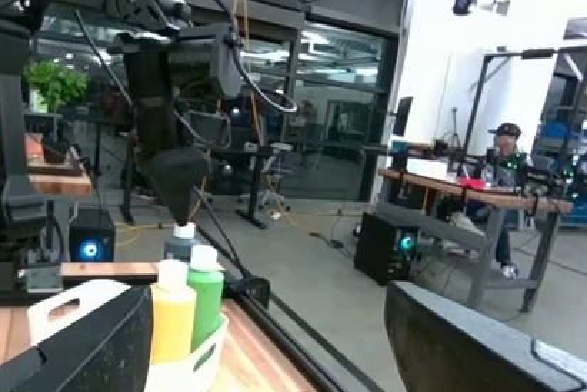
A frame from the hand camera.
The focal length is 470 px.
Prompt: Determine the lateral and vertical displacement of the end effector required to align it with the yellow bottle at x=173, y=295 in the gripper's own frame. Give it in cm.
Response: left 7.1, down 15.1

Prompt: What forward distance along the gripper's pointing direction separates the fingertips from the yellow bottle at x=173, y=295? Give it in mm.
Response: 292

